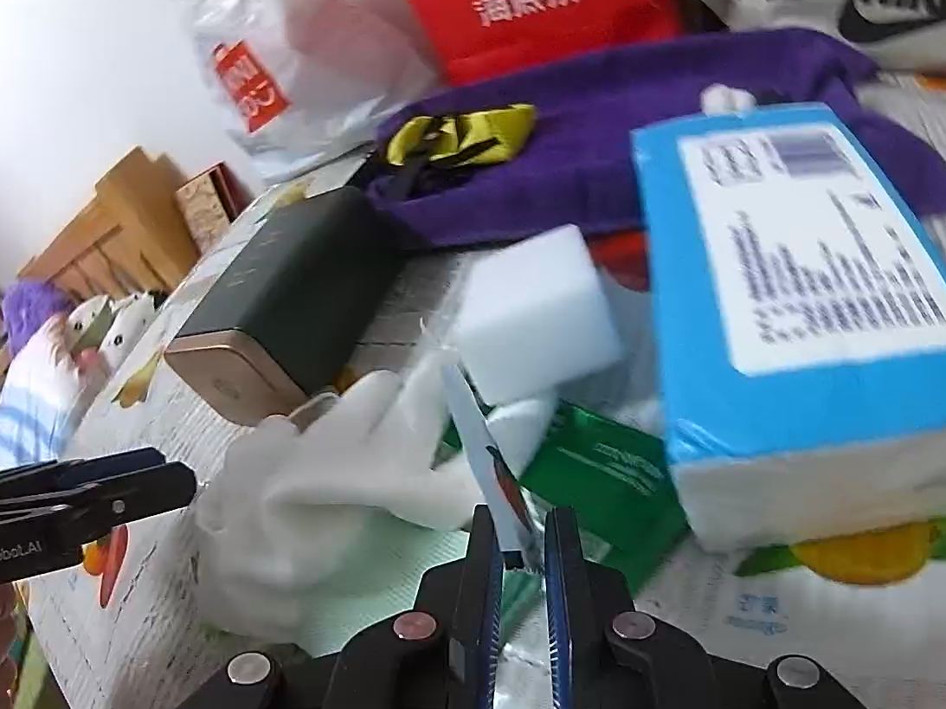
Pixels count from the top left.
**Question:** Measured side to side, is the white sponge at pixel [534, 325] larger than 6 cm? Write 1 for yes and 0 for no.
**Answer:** 0

